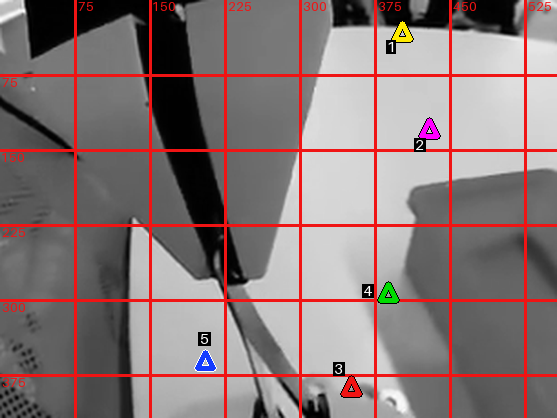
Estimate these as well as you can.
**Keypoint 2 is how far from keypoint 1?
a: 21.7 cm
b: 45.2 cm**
b

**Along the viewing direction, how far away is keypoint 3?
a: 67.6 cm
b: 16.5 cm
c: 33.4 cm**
b

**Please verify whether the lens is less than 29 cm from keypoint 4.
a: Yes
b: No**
a

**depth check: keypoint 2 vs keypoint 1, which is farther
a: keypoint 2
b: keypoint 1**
b

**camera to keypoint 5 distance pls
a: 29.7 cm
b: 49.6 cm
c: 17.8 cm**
c

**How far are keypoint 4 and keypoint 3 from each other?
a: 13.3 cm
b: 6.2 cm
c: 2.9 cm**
b

